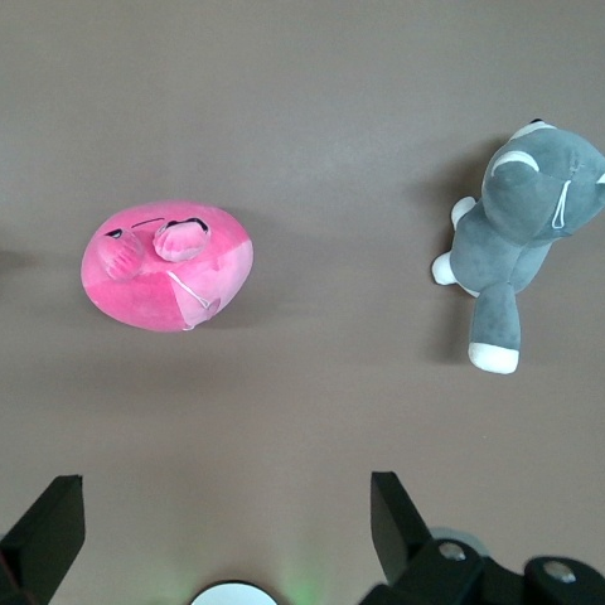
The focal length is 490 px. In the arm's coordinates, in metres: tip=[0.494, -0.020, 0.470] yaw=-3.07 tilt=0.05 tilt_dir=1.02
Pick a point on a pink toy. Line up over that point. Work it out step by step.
Pink toy: pixel (165, 264)
Going straight down, the gripper lands at: (259, 292)
Error right in the picture: about -0.088 m
Error up in the picture: about 0.049 m
Picture right, in the arm's axes = (cos(yaw), sin(yaw)) = (cos(-3.07), sin(-3.07)) = (-0.997, -0.072)
Picture up, in the arm's axes = (-sin(yaw), cos(yaw)) = (0.072, -0.997)
Move = error right * picture right + error up * picture up = -0.088 * (-0.997, -0.072) + 0.049 * (0.072, -0.997) = (0.091, -0.043) m
New position = tip + move = (0.494, -0.020) + (0.091, -0.043) = (0.585, -0.063) m
Distance to move = sqrt(0.091^2 + (-0.043)^2) = 0.101 m
Lined up before moving (within 0.02 m)? 0.101 >= 0.02, so no
